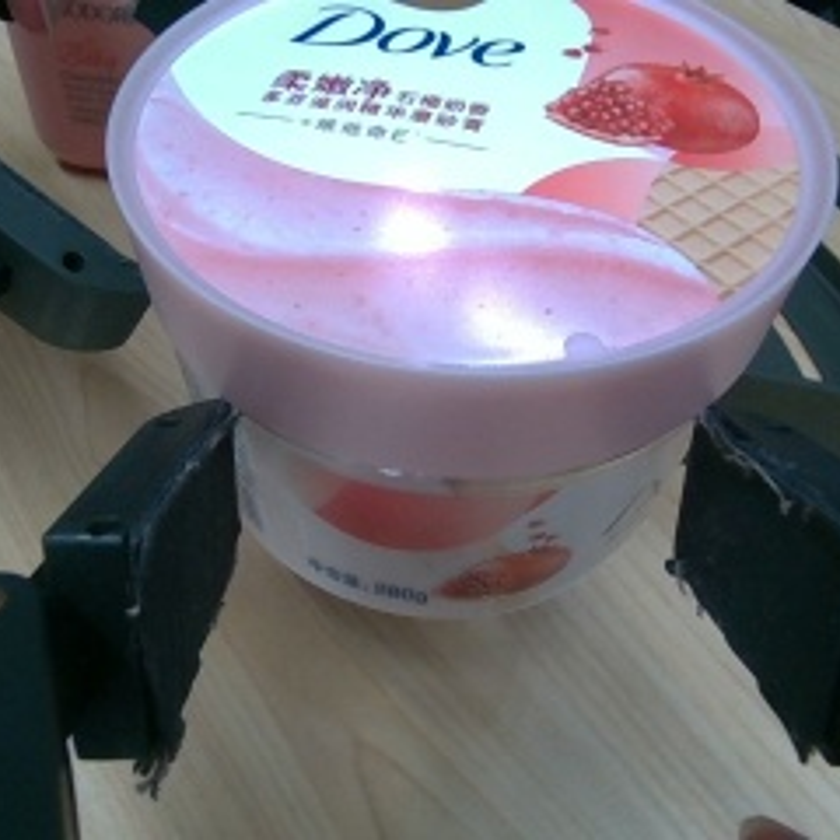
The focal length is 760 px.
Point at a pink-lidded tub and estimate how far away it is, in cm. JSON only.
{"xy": [474, 201], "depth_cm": 8.0}
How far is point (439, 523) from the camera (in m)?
0.09
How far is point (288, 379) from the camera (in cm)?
7.4
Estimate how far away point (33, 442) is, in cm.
20.0
